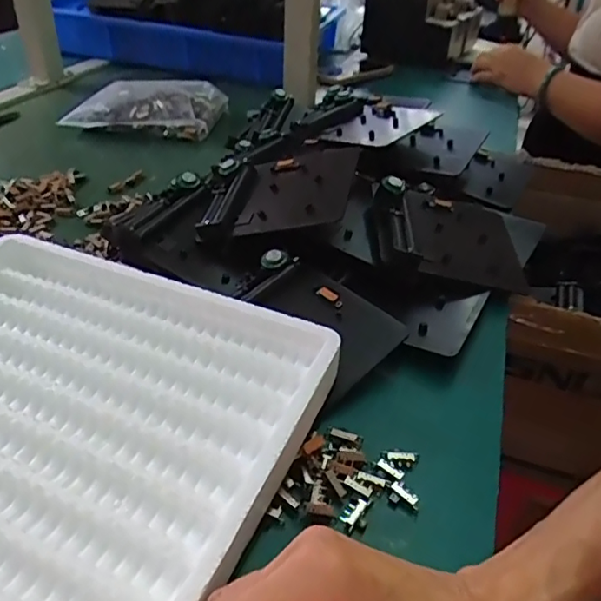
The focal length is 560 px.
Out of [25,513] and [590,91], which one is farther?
[590,91]

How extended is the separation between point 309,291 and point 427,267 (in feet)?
0.33

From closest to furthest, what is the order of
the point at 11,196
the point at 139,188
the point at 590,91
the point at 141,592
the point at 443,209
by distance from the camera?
the point at 141,592 < the point at 443,209 < the point at 11,196 < the point at 139,188 < the point at 590,91

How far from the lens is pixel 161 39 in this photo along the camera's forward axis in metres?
1.05

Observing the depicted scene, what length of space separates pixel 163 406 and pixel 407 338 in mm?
177

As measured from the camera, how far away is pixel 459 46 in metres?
1.24

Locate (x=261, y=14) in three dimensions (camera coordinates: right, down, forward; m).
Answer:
(-0.069, -0.509, 0.991)

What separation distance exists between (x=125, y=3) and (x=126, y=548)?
44.81 inches

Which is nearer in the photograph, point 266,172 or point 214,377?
point 214,377

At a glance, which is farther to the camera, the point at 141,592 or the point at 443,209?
the point at 443,209

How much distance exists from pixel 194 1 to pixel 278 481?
102.0 cm

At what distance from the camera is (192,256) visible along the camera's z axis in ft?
1.57

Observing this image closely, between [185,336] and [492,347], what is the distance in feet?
0.77

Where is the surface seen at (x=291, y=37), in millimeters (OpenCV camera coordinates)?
(-13, -378, 802)

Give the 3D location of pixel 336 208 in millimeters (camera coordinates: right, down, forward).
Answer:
(29, -75, 452)

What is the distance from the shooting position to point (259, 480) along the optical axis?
27.2cm

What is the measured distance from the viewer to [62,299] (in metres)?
0.40

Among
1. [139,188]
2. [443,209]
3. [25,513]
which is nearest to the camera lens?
[25,513]

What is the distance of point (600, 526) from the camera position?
245 mm

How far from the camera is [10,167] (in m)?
0.76

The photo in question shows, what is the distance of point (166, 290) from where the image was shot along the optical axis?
392mm

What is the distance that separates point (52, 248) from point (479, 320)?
13.26 inches

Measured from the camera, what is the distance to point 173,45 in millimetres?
1051
